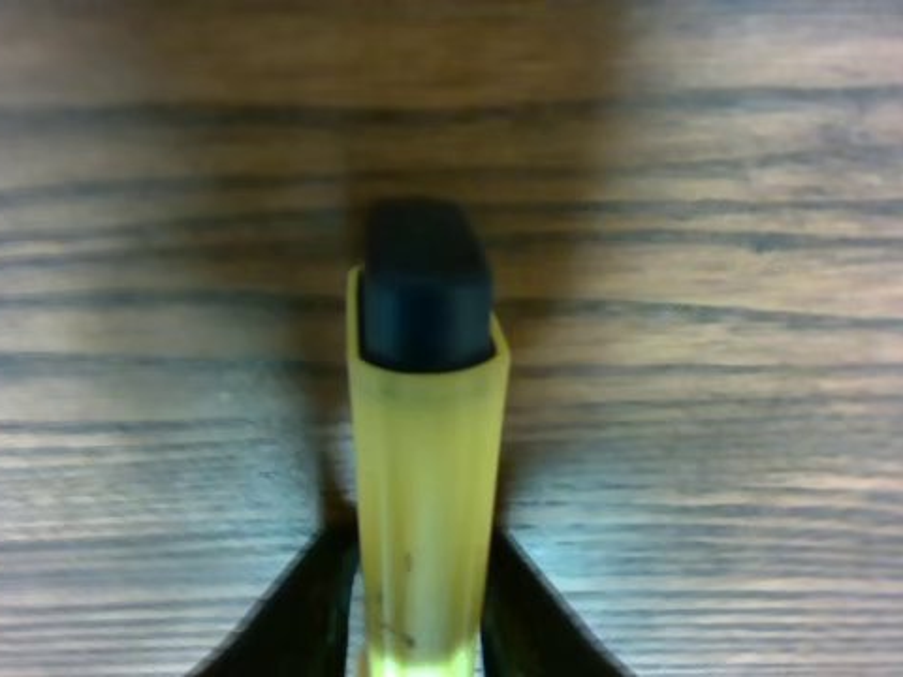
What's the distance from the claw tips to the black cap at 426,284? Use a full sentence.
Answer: The gap between the jaw tips and the black cap at 426,284 is about 0.055 m.
